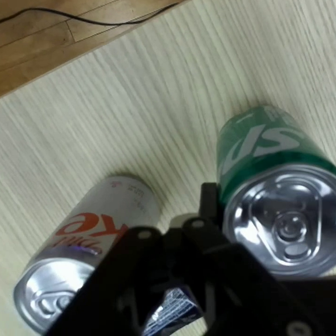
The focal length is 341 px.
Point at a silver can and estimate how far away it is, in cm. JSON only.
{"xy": [108, 210], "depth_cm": 20.1}
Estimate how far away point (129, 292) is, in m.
0.093
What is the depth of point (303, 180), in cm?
13.8
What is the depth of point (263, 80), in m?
0.229
